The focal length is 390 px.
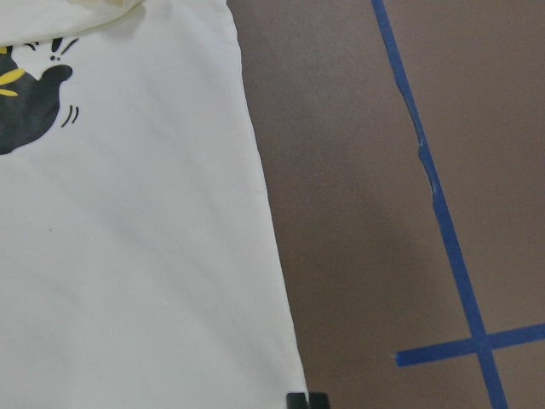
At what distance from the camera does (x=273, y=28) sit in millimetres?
350

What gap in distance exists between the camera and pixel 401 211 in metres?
0.30

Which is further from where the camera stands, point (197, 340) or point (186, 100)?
point (186, 100)

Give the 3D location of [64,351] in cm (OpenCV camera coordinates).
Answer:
(-15.3, 10.9, 28.8)

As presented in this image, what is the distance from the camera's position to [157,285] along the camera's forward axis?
0.30 meters

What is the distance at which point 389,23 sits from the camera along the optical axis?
0.34 metres

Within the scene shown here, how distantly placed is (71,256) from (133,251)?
0.05m

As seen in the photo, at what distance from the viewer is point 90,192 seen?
0.32 m

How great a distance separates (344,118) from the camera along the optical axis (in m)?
0.32

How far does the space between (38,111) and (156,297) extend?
0.20 m

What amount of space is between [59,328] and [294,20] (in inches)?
12.46

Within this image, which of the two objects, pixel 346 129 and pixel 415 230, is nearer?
pixel 415 230

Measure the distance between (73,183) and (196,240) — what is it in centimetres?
11.6

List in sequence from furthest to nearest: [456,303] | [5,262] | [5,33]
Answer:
1. [5,33]
2. [5,262]
3. [456,303]

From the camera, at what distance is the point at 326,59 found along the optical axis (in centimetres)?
33.7

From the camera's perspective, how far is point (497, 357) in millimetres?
264

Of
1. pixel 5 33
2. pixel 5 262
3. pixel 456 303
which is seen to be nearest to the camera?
pixel 456 303

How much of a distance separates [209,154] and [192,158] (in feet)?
0.05

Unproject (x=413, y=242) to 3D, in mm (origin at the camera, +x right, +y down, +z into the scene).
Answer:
(103, 29, 290)

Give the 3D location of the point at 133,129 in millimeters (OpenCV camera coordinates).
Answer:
(-119, -63, 333)

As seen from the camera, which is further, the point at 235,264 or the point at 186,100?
the point at 186,100

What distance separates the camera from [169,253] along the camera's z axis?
0.30m

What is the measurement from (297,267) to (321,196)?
5.8 cm
